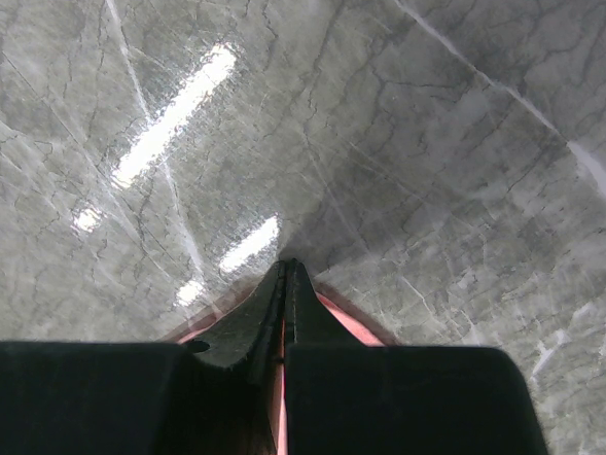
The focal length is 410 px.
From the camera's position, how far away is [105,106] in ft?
0.399

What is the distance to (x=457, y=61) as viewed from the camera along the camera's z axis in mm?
103

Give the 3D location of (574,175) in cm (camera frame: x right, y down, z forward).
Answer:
(7.9, -1.5, 11.7)

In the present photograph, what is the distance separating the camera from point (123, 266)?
16.0 centimetres

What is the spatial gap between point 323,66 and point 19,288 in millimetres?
163

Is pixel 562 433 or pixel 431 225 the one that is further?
pixel 562 433

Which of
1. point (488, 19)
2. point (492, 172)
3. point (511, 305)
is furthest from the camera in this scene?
point (511, 305)

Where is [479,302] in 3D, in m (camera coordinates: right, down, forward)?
(0.065, 0.027, 0.149)

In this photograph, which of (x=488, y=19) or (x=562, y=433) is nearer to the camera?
(x=488, y=19)

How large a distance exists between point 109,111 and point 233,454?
106mm

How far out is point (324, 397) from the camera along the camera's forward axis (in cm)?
3.1

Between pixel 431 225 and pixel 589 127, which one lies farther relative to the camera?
pixel 431 225

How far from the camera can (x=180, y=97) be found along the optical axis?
0.384ft

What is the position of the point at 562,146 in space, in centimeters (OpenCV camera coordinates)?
(7.3, -2.3, 11.2)

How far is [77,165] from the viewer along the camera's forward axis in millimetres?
135

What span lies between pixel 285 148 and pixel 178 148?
0.034m

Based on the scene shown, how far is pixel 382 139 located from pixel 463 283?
64 millimetres

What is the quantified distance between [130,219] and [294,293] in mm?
74

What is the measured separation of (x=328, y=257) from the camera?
145 millimetres

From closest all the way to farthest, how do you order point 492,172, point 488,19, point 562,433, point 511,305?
point 488,19 < point 492,172 < point 511,305 < point 562,433

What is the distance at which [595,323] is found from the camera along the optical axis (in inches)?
5.85

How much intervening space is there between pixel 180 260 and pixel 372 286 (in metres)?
0.074

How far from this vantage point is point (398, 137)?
0.116 metres
